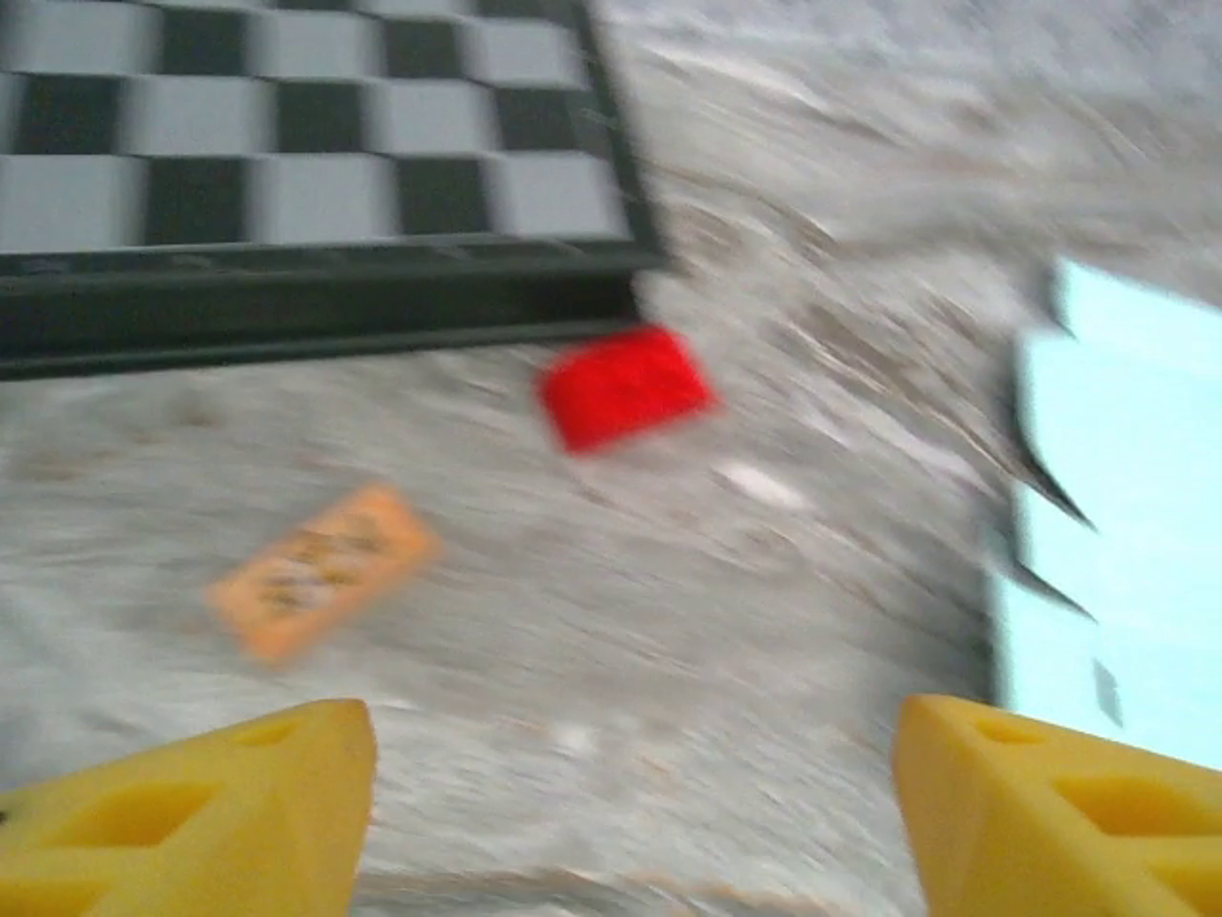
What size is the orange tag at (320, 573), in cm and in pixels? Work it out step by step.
Physical size ≈ 6.0 cm
Edge pixels: (234, 632), (413, 512)
Apparent size = √((413 - 234)² + (632 - 512)²) = 216 px
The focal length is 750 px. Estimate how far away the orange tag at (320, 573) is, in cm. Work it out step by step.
Distance = focal length × physical size / apparent size = 750 × 6.0 / 216 = 20.8 cm
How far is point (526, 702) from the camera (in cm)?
23.1
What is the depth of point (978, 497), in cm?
29.8
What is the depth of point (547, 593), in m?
0.248
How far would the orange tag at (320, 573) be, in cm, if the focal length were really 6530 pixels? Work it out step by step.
Distance = focal length × physical size / apparent size = 6530 × 6.0 / 216 = 181.4 cm
